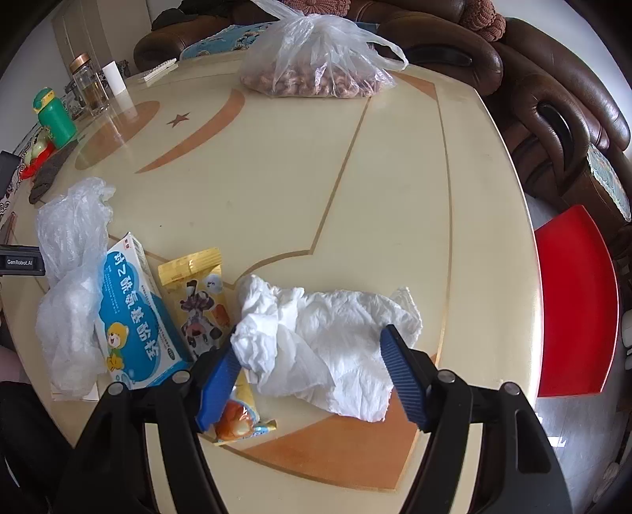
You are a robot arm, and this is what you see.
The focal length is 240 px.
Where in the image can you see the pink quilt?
I don't see a pink quilt.
camera to the yellow snack wrapper located at (197, 300) distance pls
Report lengths in cm. No need to be exact.
12 cm
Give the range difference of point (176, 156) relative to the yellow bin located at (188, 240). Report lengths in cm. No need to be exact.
I can't tell, because I don't see any yellow bin.
what depth is point (248, 451) at
Report lengths in cm. No need to be exact.
11 cm
how far away is the crumpled white tissue from the camera in this shot
Report lengths in cm. No need to be exact.
11 cm
